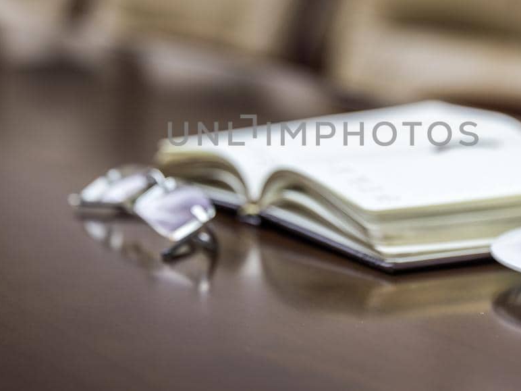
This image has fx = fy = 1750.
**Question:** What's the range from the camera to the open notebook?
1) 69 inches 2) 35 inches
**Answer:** 2

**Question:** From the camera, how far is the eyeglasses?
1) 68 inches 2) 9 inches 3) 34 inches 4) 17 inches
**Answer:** 3

